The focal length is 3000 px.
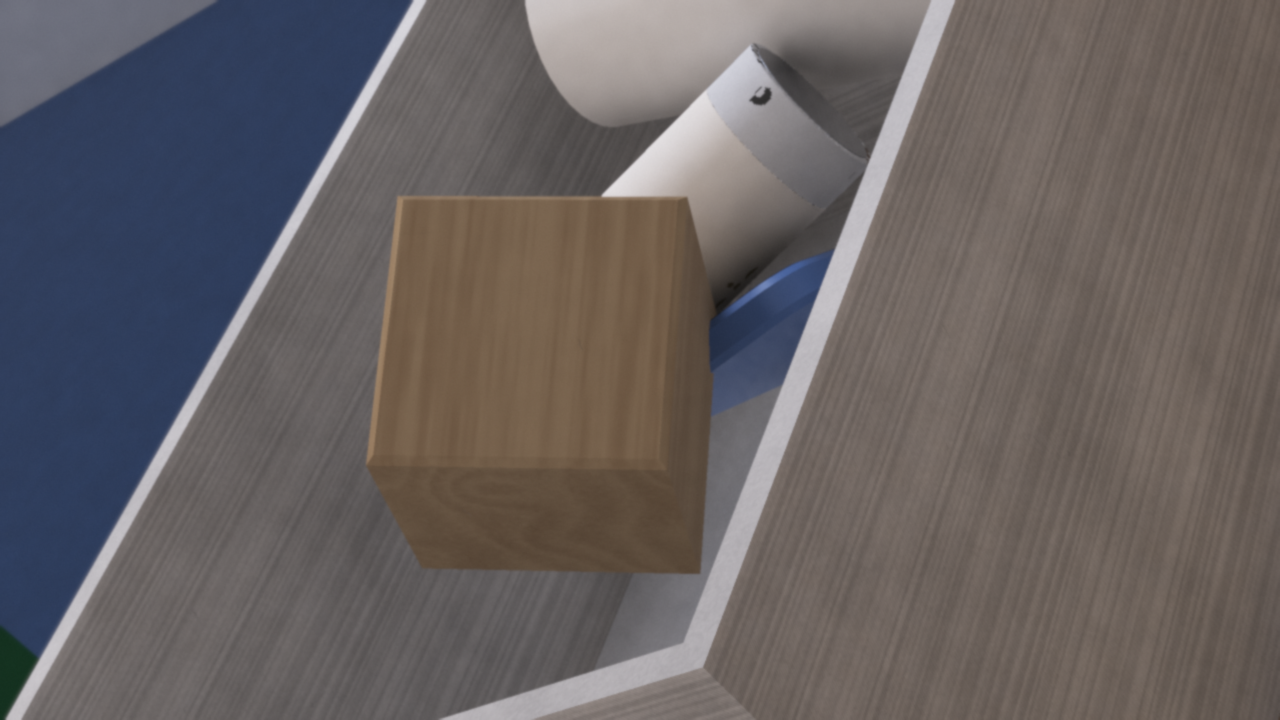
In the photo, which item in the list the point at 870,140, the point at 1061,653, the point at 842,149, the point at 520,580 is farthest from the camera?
the point at 870,140

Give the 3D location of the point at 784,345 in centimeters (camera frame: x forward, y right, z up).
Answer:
(60.7, 2.9, 0.3)

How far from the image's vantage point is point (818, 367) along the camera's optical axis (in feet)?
1.483

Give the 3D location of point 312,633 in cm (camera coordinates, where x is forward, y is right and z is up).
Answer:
(62.4, -6.8, -5.7)

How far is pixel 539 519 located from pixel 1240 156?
15.0 centimetres

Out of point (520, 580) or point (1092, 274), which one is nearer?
point (1092, 274)

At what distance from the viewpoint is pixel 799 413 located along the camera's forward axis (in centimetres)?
44.5

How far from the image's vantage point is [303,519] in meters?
0.632

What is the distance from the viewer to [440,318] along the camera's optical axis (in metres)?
0.528

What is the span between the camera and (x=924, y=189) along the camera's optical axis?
487mm

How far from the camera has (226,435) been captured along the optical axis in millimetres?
623

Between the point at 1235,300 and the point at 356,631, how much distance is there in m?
0.200

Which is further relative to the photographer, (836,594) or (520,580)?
(520,580)

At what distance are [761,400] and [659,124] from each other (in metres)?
0.083

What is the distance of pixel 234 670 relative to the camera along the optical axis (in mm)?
606

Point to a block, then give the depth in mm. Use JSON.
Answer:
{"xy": [545, 383], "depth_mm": 520}

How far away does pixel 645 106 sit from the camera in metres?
0.623

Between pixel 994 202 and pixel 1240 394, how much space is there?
0.071 metres
